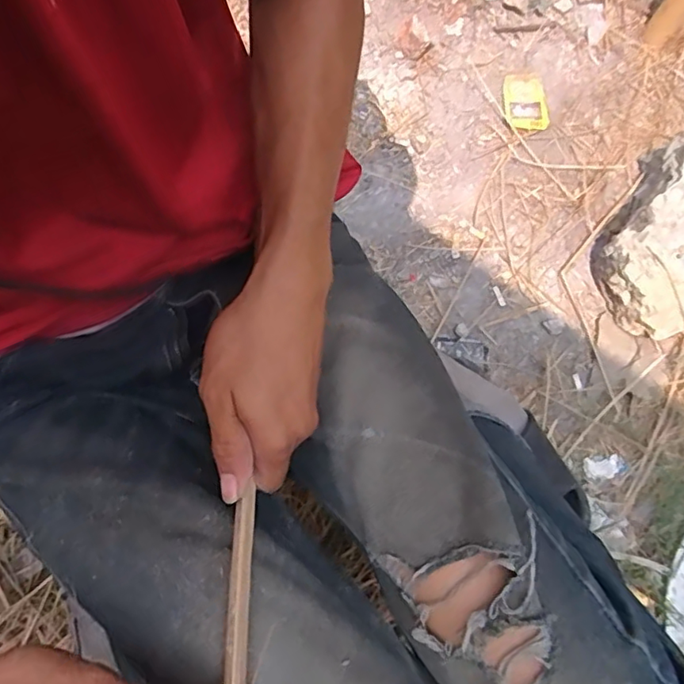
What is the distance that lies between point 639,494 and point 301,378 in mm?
643

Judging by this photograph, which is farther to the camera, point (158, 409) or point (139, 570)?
point (158, 409)

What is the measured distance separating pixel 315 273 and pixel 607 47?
885 millimetres

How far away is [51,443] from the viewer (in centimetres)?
35.5

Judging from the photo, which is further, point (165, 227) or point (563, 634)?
point (165, 227)

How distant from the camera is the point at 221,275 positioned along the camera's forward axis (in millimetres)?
462

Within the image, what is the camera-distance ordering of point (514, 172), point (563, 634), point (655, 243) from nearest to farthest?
point (563, 634), point (655, 243), point (514, 172)

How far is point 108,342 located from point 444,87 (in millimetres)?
771

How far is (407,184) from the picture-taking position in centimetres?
88.4

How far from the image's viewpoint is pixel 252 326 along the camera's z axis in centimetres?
31.6

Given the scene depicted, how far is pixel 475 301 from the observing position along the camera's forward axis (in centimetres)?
84.8

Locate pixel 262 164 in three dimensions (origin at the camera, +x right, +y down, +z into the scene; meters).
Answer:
(-0.051, -0.114, 0.354)

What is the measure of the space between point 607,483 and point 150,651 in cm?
66.3

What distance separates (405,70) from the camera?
917 millimetres

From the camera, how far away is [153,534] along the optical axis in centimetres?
33.2

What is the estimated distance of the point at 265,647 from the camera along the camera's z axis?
30.8 cm

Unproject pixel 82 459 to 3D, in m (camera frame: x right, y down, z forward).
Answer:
(-0.168, 0.076, 0.351)

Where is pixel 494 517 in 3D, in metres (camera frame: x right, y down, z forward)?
(0.086, 0.099, 0.317)

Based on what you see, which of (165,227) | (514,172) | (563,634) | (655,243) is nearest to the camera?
(563,634)

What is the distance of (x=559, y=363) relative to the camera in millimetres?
834

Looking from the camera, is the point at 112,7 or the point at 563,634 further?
the point at 563,634

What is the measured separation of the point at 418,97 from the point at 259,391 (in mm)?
764

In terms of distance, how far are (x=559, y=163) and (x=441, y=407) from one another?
0.684 meters
